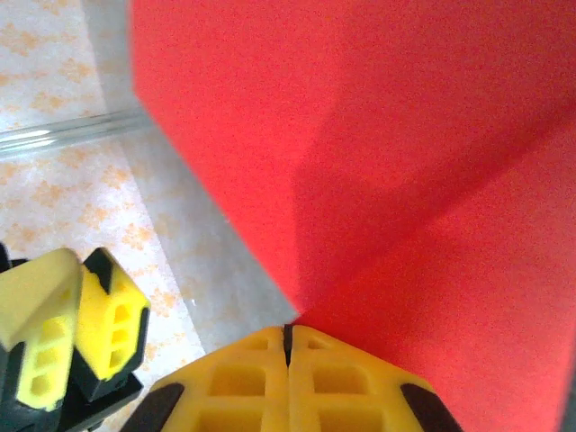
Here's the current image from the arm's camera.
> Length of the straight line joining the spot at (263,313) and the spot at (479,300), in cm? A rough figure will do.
16 centimetres
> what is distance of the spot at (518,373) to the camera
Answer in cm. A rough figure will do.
7 centimetres
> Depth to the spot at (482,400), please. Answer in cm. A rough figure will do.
8 centimetres
